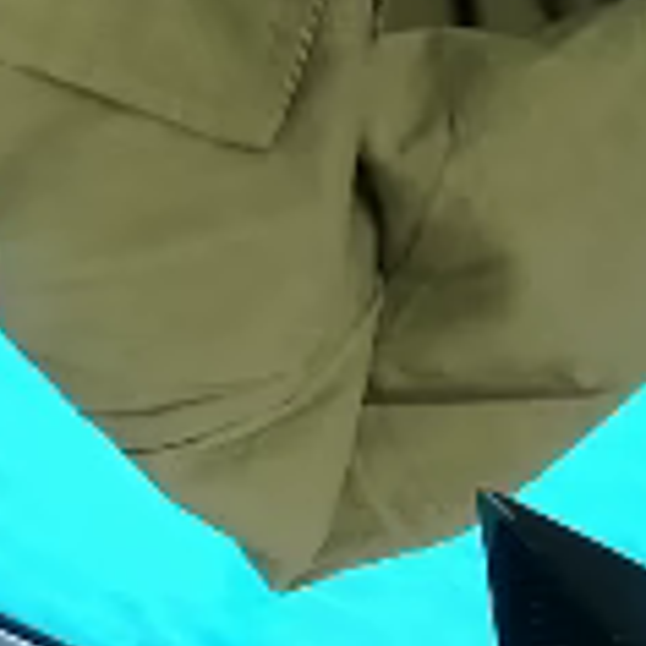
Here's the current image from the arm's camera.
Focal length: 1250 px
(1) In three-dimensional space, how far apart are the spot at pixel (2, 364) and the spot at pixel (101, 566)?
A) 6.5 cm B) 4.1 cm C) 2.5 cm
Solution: A) 6.5 cm
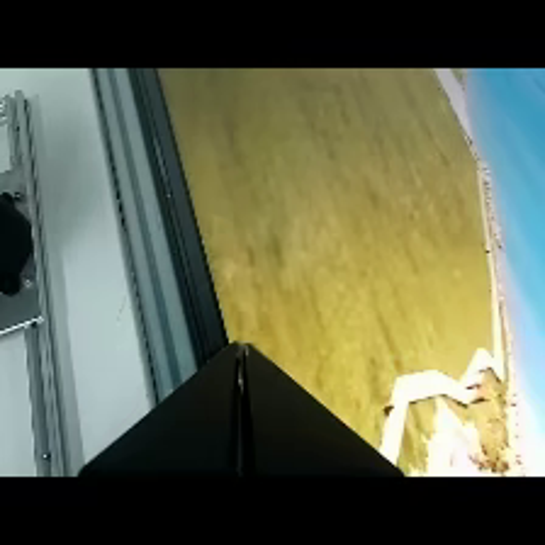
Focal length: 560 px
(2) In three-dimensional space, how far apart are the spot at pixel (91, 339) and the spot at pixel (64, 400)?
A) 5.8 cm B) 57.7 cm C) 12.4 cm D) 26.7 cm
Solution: A) 5.8 cm
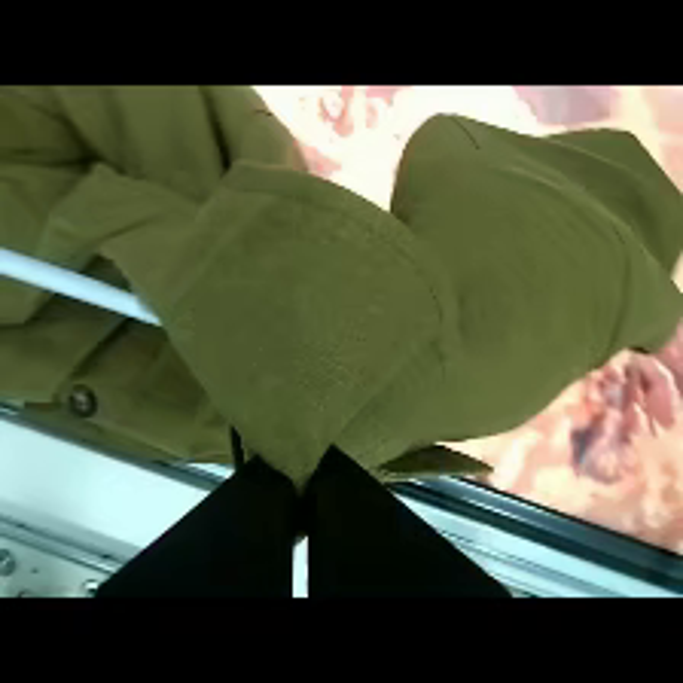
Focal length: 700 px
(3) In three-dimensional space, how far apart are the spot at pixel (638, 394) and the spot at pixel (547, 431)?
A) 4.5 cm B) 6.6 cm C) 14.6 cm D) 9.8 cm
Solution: B) 6.6 cm
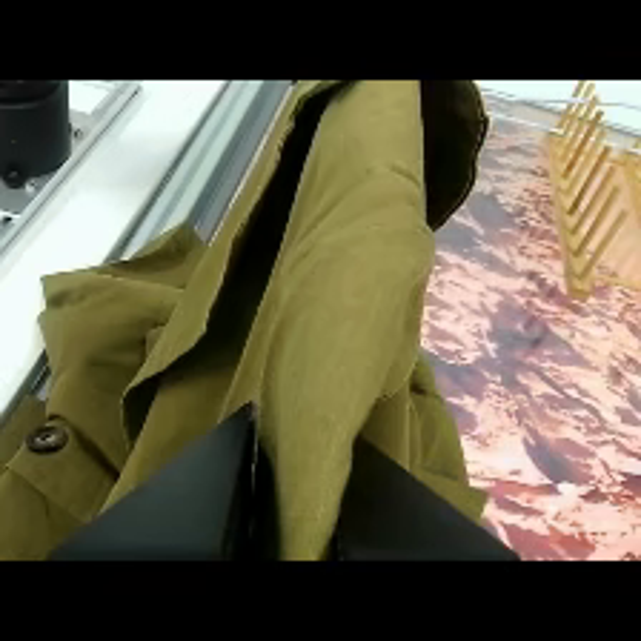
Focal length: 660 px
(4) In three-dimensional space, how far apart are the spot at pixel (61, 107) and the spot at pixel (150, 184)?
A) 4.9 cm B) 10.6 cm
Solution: B) 10.6 cm
